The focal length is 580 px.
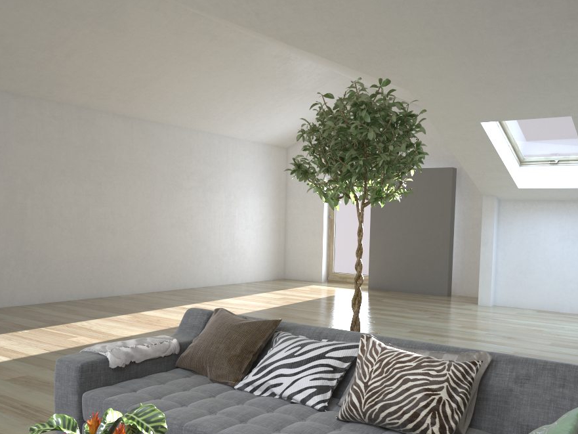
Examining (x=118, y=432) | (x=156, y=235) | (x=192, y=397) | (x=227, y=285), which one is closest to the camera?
(x=118, y=432)

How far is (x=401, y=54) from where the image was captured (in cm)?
618

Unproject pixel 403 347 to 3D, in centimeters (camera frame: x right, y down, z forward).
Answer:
(53, 60, 263)

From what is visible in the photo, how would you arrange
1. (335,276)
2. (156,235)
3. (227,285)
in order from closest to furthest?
1. (156,235)
2. (227,285)
3. (335,276)

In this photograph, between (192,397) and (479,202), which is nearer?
(192,397)

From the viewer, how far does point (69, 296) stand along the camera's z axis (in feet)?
28.4

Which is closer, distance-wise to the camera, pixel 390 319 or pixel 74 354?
pixel 74 354

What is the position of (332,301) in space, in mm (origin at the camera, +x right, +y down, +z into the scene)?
(678, 1318, 9060)

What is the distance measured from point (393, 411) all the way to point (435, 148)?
882cm

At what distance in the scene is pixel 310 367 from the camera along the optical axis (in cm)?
261

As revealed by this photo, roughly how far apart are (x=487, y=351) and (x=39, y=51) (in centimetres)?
669

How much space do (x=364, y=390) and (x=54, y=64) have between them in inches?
266

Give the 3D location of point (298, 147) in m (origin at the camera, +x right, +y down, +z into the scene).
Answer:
(0.20, -1.44, 12.38)

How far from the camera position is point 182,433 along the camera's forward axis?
2.34 m

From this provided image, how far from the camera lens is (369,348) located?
2.42 m

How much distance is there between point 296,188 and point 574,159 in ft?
19.5

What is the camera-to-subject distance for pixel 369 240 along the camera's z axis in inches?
429

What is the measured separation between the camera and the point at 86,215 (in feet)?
29.1

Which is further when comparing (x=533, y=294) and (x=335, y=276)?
(x=335, y=276)

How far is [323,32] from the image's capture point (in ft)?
20.4

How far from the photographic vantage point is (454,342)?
594 cm

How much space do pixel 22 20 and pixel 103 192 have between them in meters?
2.90

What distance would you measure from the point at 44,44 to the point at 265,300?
4.44 m
